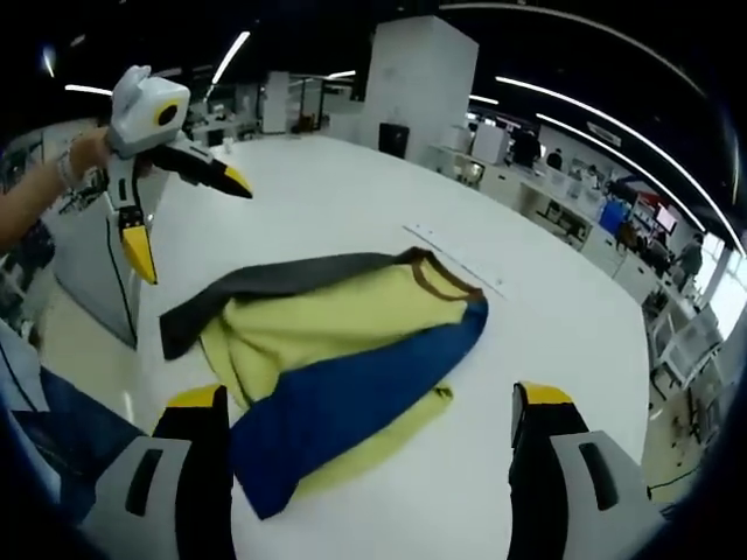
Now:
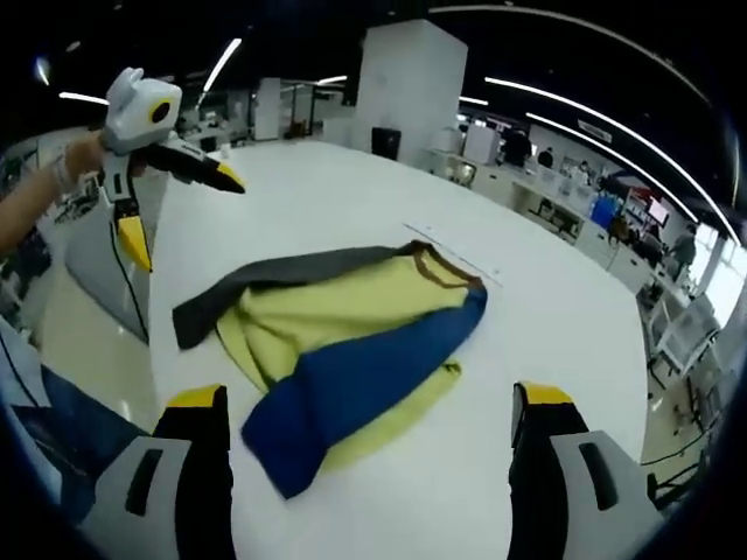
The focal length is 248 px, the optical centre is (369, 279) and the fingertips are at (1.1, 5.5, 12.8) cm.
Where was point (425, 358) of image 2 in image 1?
[417, 378]
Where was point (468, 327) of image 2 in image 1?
[466, 344]
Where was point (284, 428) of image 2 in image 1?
[264, 450]
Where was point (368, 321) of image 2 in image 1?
[358, 337]
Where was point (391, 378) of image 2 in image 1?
[377, 401]
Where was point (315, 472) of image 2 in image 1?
[289, 496]
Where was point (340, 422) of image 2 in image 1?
[322, 445]
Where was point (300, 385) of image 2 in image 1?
[281, 405]
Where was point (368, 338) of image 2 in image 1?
[357, 356]
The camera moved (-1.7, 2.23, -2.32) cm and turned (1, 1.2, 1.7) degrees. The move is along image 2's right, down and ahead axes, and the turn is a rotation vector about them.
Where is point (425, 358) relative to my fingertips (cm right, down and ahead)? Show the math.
Match in image 1: (417, 378)
Lens distortion: too large to triangulate
Estimated depth ≈ 27.1 cm
Right of the camera ≈ 6.5 cm
Down from the camera ≈ 9.1 cm
From the fingertips = (right, down, depth) − fingertips = (6.5, 9.1, 27.1) − (1.1, 5.5, 12.8) = (5.4, 3.6, 14.3) cm
Is that point where the fingertips would close? no
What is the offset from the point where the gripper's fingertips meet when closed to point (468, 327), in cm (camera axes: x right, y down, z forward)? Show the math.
Match in image 1: (466, 344)
Lens distortion: too large to triangulate
Estimated depth ≈ 31.6 cm
Right of the camera ≈ 13.6 cm
Down from the camera ≈ 6.5 cm
From the fingertips = (right, down, depth) − fingertips = (13.6, 6.5, 31.6) − (1.1, 5.5, 12.8) = (12.5, 1.0, 18.8) cm
Is that point where the fingertips would close? no
